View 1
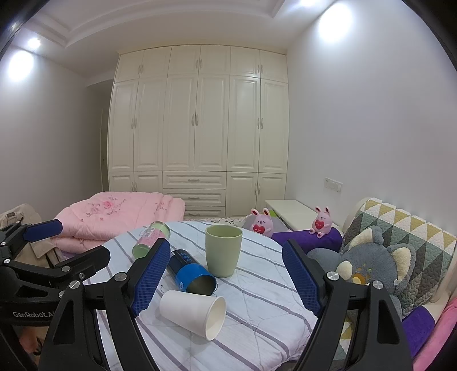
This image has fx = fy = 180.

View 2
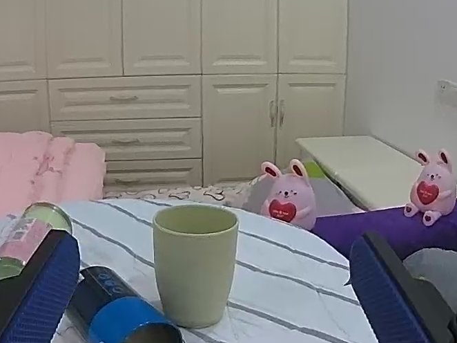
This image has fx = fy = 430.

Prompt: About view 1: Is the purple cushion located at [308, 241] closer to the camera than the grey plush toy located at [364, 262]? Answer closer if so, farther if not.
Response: farther

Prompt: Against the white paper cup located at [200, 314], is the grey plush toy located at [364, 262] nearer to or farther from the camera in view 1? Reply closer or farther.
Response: farther

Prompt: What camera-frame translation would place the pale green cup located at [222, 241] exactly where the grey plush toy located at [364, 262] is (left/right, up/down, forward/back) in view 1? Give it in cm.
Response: 57.6 to the right; 18.5 down; 18.7 forward

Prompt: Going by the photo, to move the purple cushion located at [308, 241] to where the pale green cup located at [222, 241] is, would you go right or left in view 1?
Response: left

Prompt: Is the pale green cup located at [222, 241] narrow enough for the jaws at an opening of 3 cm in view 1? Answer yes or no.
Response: No.

